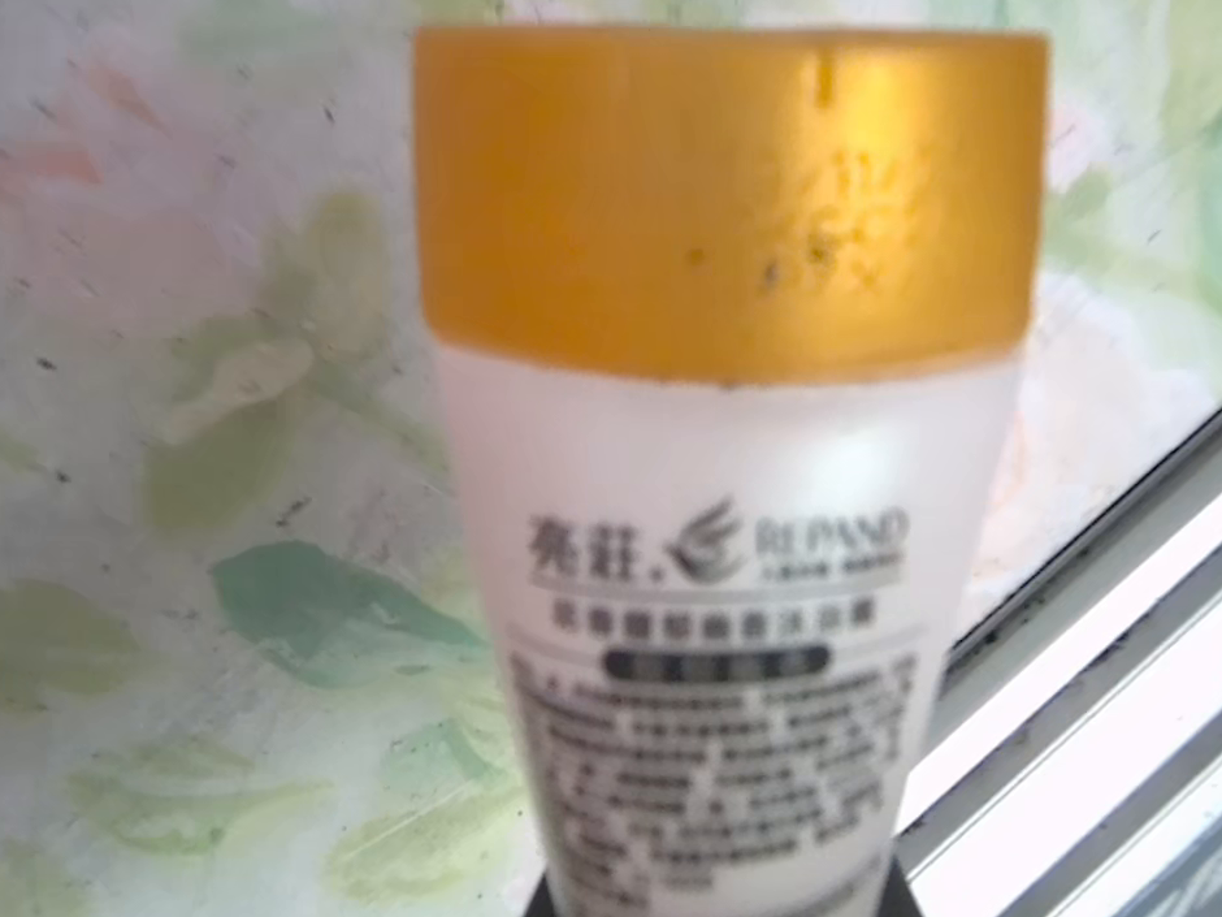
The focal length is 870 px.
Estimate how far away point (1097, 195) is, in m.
0.18
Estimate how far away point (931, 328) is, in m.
0.05
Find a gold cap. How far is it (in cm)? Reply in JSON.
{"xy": [732, 208], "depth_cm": 4.9}
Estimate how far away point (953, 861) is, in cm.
18.5
